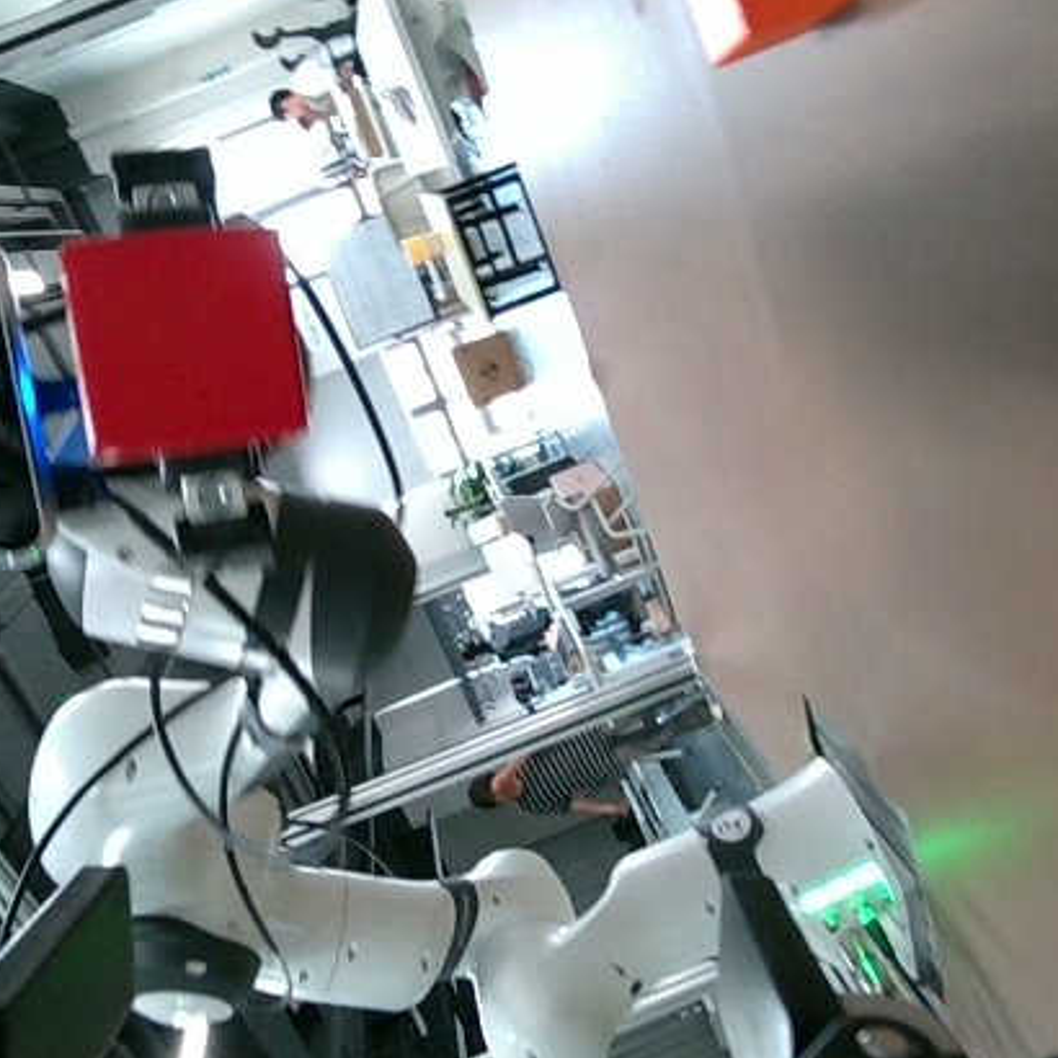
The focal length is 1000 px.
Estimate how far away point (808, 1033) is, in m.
0.113
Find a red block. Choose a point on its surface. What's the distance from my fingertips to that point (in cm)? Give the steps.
Where the fingertips would meet: pixel (436, 897), depth ~ 16.4 cm
Red block: pixel (181, 321), depth ~ 30.7 cm
Forward = object depth - fingertip depth = 30.7 - 16.4 = 14.3 cm
Right of the fingertips ~ -8.8 cm
Down from the fingertips ~ -12.5 cm
Straight-line distance = sqrt(forward**2 + right**2 + down**2) = sqrt(14.3**2 + (-8.8)**2 + (-12.5)**2) = 20.9 cm
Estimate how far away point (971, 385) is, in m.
0.440
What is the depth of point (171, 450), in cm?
32.1
